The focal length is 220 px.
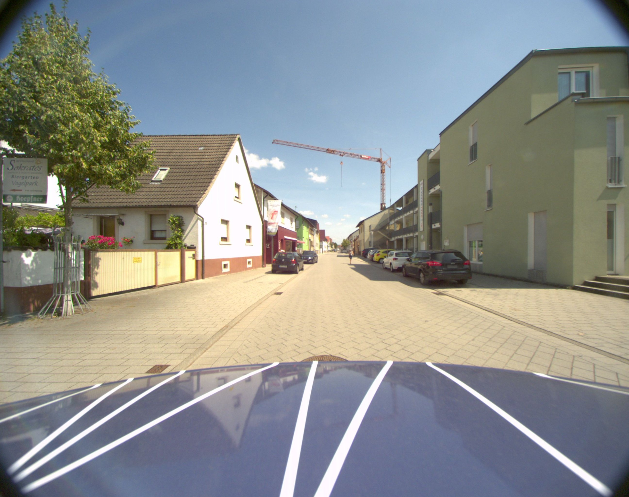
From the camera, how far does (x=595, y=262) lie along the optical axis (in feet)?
23.9

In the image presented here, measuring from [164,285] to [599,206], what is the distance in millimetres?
15763

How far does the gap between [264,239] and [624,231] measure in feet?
60.1

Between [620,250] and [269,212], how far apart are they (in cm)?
1837

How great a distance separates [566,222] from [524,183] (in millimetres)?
2509

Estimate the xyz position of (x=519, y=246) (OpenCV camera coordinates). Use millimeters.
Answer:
(8811, -185, 9553)

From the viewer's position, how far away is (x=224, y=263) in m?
12.7

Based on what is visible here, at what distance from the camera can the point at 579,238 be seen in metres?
7.33

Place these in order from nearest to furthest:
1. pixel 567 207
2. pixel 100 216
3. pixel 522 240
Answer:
pixel 567 207, pixel 522 240, pixel 100 216

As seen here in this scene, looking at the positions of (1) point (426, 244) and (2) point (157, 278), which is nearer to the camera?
(2) point (157, 278)

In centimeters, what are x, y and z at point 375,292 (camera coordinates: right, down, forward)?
(231, 160, 862)

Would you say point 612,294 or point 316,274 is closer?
point 612,294

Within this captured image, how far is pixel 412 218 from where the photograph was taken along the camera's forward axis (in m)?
33.9

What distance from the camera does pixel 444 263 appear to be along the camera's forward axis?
8582 mm

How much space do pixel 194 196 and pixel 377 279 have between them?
10.2 meters

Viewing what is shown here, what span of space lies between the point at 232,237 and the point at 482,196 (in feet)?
47.4

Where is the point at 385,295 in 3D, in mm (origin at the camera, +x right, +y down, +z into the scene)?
(2532, 1618, 8032)

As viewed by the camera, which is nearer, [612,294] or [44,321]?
[44,321]

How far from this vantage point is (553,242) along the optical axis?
8036mm

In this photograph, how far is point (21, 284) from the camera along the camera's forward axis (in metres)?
5.04

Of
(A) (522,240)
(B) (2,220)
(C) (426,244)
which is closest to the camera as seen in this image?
(B) (2,220)

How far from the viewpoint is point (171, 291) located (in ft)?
28.0

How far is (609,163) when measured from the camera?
732 centimetres
